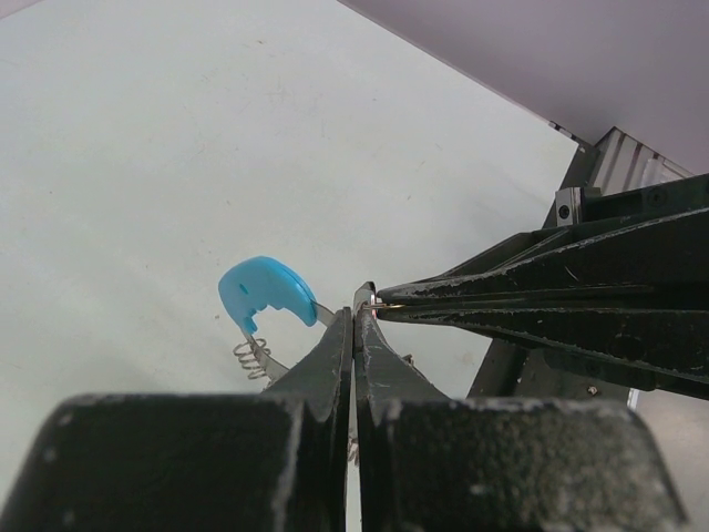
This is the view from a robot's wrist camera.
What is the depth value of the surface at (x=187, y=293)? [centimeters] ~42.1 centimeters
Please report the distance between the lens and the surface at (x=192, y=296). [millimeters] ~420 millimeters
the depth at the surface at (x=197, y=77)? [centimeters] ~55.6 centimeters
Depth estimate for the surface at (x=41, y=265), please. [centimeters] ~40.3 centimeters
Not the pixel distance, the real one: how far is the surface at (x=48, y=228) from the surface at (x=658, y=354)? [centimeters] ~49.5 centimeters
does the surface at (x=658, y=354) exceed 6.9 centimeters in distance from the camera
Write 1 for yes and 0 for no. 1
